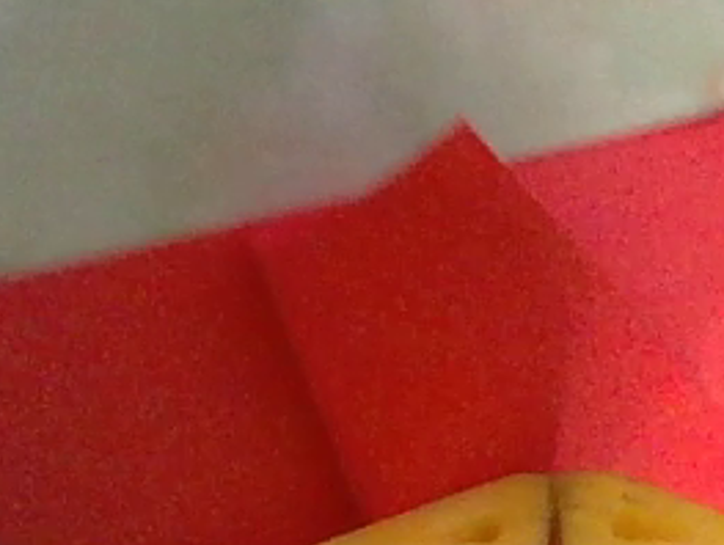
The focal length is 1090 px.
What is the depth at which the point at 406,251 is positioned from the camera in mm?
84

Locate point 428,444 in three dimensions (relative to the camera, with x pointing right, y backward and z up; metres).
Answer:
(0.006, -0.089, -0.013)

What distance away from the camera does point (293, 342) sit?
0.081m

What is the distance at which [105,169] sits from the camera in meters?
0.070

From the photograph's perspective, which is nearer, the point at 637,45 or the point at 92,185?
the point at 92,185

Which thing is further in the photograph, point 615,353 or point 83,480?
point 615,353

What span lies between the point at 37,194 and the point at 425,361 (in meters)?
0.033

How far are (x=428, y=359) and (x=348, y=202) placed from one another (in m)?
0.015

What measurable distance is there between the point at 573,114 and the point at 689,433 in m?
0.037

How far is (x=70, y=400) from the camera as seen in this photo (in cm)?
7.3

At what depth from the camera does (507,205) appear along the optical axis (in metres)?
0.088

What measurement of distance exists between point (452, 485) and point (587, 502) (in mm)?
12

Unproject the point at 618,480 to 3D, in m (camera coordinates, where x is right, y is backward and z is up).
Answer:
(0.021, -0.088, -0.017)

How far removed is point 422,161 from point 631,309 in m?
0.029

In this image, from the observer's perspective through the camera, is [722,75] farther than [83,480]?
Yes

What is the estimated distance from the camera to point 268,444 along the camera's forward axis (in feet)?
0.268

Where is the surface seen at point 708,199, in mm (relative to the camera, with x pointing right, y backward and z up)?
(33, -101, 7)

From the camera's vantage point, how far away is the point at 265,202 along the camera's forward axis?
7.6 centimetres

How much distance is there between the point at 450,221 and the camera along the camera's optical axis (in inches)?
3.36

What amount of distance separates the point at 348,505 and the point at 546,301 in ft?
0.076

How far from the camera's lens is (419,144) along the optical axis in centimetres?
8.2
